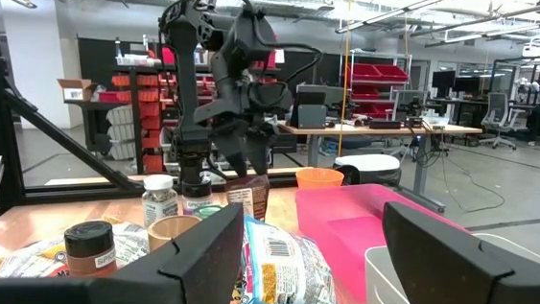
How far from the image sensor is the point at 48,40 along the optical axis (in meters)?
4.84

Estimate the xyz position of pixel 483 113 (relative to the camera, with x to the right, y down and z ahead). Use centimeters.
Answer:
(374.5, -67.1, 522.5)

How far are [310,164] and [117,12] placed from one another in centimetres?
415.6

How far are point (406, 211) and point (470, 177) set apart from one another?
4423 mm

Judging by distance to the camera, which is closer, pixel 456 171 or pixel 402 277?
pixel 402 277

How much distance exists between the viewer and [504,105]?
489.9 cm

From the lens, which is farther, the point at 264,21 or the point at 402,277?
the point at 264,21

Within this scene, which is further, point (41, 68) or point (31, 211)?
point (41, 68)

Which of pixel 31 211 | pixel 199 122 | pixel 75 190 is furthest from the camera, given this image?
pixel 75 190

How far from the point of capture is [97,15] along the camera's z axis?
16.229 feet

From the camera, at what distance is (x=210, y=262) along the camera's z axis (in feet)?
0.24

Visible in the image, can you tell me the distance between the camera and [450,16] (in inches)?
205.93

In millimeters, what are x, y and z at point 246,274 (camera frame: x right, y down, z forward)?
(-22, 121, 300)

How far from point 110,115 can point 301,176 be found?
251.7 centimetres

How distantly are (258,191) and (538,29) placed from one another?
7.06 m

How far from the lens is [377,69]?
4.93m

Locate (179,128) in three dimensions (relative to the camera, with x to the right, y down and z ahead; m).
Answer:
(-0.203, -0.052, 0.711)

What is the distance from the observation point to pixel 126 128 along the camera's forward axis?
2.83 meters

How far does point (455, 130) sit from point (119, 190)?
2757 millimetres

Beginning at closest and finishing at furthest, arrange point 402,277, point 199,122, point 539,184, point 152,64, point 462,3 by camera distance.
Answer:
point 402,277, point 199,122, point 152,64, point 539,184, point 462,3

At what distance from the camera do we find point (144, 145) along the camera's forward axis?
2.83m

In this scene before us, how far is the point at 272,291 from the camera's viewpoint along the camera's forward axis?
285 mm

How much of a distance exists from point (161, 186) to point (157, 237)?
0.12 metres
